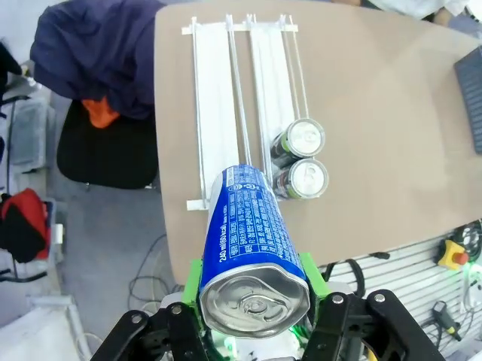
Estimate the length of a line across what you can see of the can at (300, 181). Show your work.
Physical span ≈ 5.2 cm
Edges: (300, 160), (300, 198)
Apparent span = 198 - 160 = 38 px
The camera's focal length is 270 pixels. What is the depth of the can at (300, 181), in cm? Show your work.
Distance = focal length · physical span / apparent span = 270 · 5.2 / 38 = 36.9 cm
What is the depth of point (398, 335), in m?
0.074
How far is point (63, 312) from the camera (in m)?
1.214
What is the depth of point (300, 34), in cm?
53.3
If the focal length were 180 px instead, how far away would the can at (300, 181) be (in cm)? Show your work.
Distance = focal length · physical span / apparent span = 180 · 5.2 / 38 = 24.6 cm
